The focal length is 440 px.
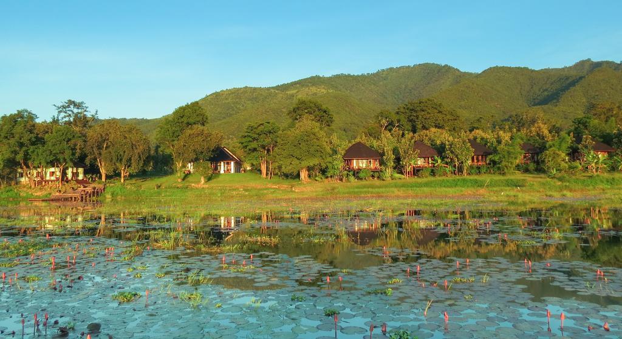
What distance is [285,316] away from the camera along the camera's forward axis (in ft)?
36.5

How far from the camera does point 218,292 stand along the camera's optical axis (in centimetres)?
1345

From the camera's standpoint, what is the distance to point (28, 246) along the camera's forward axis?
72.2 feet

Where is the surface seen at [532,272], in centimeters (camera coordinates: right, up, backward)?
(758, -351, -1518)

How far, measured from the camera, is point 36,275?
51.7 feet

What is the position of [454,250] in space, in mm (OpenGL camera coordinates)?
(6339, -3580, -19656)

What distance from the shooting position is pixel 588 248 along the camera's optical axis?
1972 centimetres

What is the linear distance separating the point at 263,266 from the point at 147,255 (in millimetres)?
6094

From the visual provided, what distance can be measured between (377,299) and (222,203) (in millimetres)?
37897

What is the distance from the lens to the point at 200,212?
39.1 m

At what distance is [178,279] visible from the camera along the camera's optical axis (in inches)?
596

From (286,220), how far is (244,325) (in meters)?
21.8

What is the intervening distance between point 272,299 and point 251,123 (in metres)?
66.9

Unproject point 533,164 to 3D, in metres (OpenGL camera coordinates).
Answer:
(34.79, 0.76, -69.31)

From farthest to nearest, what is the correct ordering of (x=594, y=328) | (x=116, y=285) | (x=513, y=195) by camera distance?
(x=513, y=195) → (x=116, y=285) → (x=594, y=328)

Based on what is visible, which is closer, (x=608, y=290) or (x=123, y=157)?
(x=608, y=290)

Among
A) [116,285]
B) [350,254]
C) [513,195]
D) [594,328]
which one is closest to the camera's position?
[594,328]

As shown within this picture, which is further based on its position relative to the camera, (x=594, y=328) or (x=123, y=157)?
(x=123, y=157)

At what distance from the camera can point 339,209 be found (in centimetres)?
4016

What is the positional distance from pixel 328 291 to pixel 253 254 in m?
6.84

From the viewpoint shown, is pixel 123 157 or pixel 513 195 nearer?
pixel 513 195

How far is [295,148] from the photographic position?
220ft

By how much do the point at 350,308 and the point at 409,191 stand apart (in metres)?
45.1
